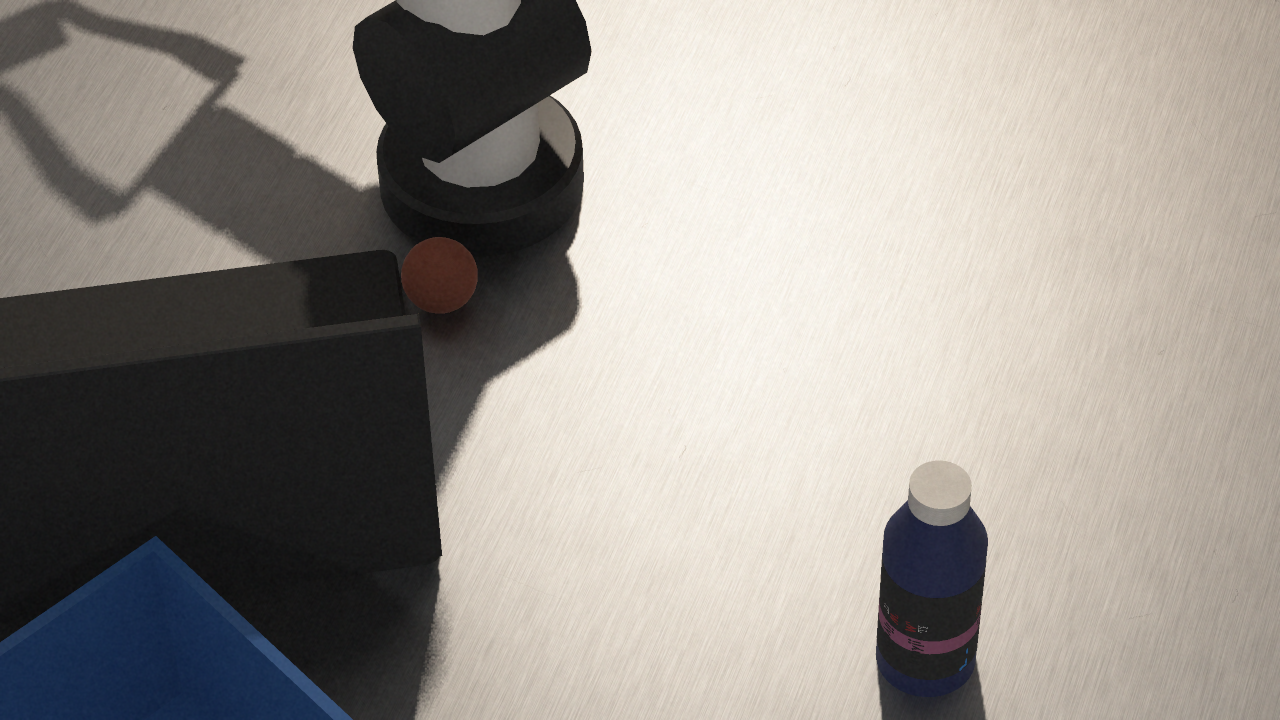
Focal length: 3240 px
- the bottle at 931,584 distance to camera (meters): 1.58
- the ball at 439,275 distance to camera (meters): 1.79
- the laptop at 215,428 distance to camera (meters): 1.58
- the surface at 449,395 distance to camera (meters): 1.78
